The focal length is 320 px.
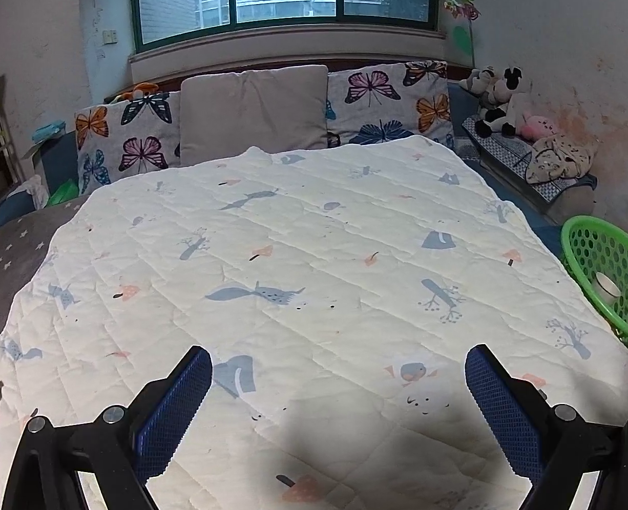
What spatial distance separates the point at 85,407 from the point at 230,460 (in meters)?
0.16

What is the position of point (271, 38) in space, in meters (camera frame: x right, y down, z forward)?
(-0.282, -1.313, 1.578)

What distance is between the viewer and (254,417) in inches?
8.63

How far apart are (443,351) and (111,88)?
1.95m

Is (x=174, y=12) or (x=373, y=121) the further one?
(x=174, y=12)

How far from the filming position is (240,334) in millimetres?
283

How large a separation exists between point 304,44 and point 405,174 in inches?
63.43

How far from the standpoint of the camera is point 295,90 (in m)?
1.08

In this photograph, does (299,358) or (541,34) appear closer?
(299,358)

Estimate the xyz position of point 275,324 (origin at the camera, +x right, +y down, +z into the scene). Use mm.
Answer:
(-36, 65, 291)

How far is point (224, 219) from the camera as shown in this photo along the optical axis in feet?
1.43

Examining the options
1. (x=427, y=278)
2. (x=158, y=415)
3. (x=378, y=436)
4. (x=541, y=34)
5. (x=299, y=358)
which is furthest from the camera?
(x=541, y=34)

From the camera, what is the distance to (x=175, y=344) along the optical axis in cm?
27.6

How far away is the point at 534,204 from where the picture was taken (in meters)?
0.99

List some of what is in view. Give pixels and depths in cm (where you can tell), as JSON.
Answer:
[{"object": "white quilted bedspread", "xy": [317, 280], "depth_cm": 33.2}, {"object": "grey star-patterned sheet", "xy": [4, 260]}, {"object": "plain beige cushion", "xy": [255, 111], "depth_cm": 109.1}]

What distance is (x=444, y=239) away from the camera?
1.227 ft

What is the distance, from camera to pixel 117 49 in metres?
1.29

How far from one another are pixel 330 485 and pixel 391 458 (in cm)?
4.7
